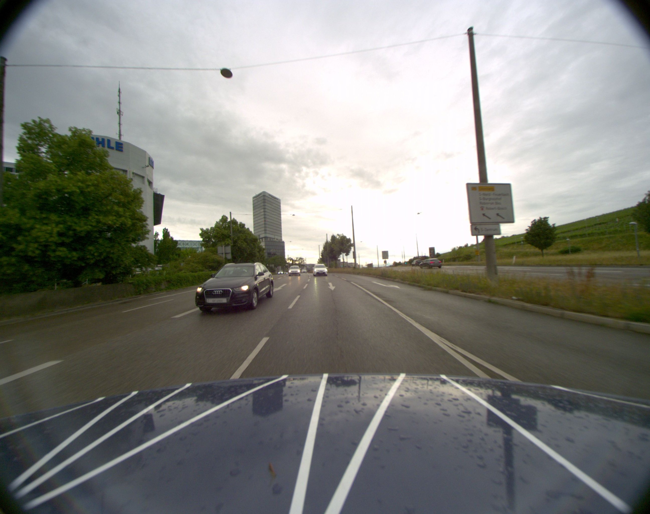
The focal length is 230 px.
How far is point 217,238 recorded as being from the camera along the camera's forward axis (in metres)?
37.8

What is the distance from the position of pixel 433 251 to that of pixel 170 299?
59107 millimetres

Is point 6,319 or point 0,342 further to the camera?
point 6,319

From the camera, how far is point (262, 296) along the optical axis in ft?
27.9

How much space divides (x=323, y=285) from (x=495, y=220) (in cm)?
1048

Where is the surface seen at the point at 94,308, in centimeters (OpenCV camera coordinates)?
(-1091, 231, 1074)

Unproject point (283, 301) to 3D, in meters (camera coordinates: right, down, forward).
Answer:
(-1.87, 1.81, 9.95)

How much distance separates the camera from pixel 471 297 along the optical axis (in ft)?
28.6

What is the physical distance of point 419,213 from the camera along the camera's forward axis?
40949 millimetres

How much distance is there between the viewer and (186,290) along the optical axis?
59.4 ft

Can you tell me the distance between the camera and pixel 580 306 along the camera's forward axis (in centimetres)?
551

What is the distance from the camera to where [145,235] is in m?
15.1

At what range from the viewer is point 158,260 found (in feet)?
55.1

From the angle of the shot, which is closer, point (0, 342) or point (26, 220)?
point (0, 342)

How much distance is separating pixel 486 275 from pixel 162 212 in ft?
256

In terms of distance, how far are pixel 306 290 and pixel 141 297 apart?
9.84 m

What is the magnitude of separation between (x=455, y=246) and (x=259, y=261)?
56.2m

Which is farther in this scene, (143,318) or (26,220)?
(26,220)

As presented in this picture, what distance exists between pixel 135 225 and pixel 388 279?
682 inches

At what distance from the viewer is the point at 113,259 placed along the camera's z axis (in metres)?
12.1

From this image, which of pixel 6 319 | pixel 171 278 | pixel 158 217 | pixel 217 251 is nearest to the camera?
pixel 6 319

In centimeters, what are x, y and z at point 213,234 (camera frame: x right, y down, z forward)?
(-1915, -418, 3865)

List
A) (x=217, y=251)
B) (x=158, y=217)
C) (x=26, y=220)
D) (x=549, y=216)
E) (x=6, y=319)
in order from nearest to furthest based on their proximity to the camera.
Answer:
(x=6, y=319), (x=26, y=220), (x=217, y=251), (x=549, y=216), (x=158, y=217)
